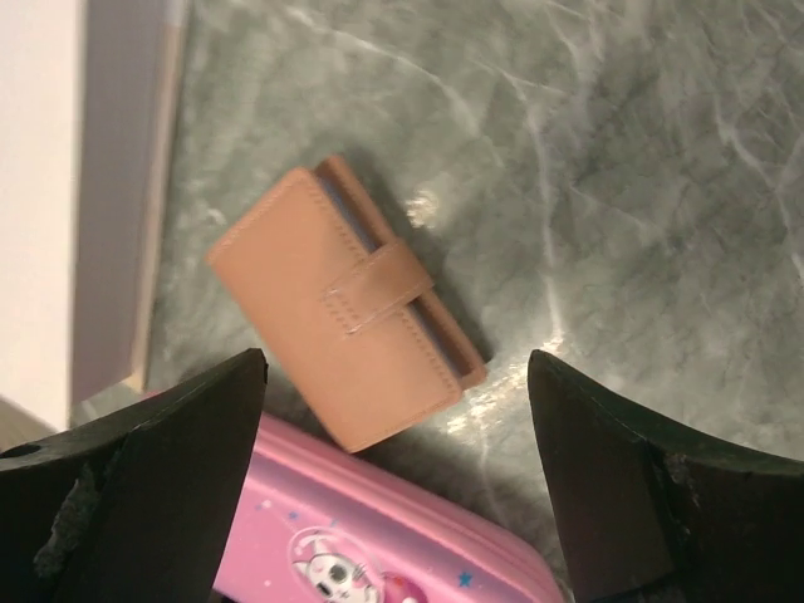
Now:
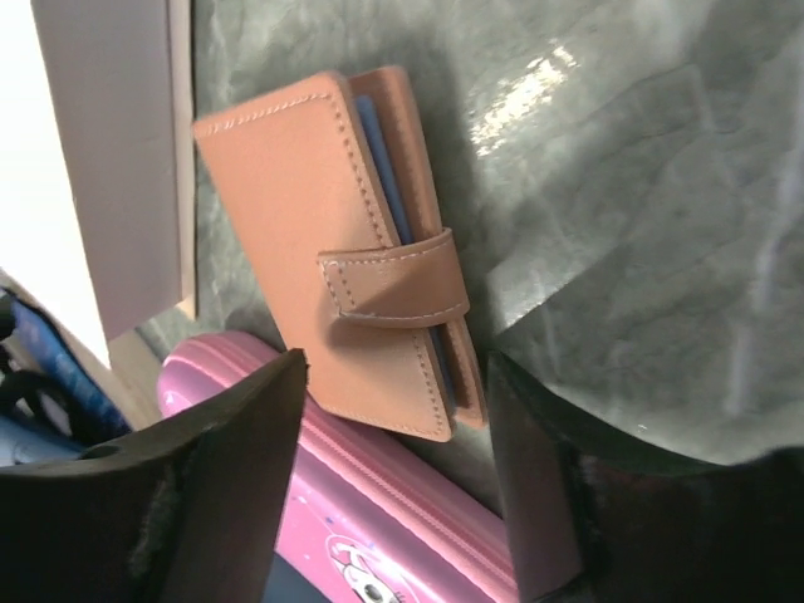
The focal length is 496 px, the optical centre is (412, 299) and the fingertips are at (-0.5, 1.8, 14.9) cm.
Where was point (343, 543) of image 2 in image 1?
[307, 535]
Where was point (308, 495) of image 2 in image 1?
[270, 497]
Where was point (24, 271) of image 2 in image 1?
out of view
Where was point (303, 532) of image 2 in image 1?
[265, 549]
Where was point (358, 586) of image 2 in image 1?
[323, 575]
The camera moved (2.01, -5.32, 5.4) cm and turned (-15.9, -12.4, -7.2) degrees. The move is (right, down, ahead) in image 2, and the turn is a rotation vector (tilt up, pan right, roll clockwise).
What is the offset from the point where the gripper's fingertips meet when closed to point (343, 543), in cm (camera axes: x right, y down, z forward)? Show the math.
Match in image 1: (307, 535)
Lens distortion: small
Corrected for the turn = (307, 535) rotated by (15.9, 12.4, 7.2) degrees = (403, 372)
Disparity in y = 372 − 543 = -171 px
Pixels from centre = 372 − 299 = 73 px
Depth = (focal length × move down − pixels from centre × move ahead) / disparity = (496 × (-5.32) − 73 × 5.4) / (-171) = (-2638.72 − 394.2) / (-171) = -3032.92 / (-171) = 17.7 cm
Right of the camera = (x − centre x) × depth / focal length = (343 − 412) × 17.7 / 496 = -2.5 cm
Down from the camera = (y − centre y) × depth / focal length = (543 − 299) × 17.7 / 496 = 8.7 cm
Offset = (right, down, depth) − fingertips = (-2.5, 8.7, 17.7) − (-0.5, 1.8, 14.9) = (-2.0, 6.9, 2.8) cm
Would the fingertips close on that exact spot? no
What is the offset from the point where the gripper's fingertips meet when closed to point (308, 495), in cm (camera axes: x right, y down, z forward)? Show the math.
Match in image 1: (270, 497)
Lens distortion: small
Corrected for the turn = (270, 497) rotated by (15.9, 12.4, 7.2) degrees = (374, 335)
Disparity in y = 335 − 495 = -160 px
Pixels from centre = 335 − 299 = 36 px
Depth = (focal length × move down − pixels from centre × move ahead) / disparity = (496 × (-5.32) − 36 × 5.4) / (-160) = (-2638.72 − 194.4) / (-160) = -2833.12 / (-160) = 17.7 cm
Right of the camera = (x − centre x) × depth / focal length = (308 − 412) × 17.7 / 496 = -3.7 cm
Down from the camera = (y − centre y) × depth / focal length = (495 − 299) × 17.7 / 496 = 7.0 cm
Offset = (right, down, depth) − fingertips = (-3.7, 7.0, 17.7) − (-0.5, 1.8, 14.9) = (-3.2, 5.2, 2.8) cm
Would the fingertips close on that exact spot? no
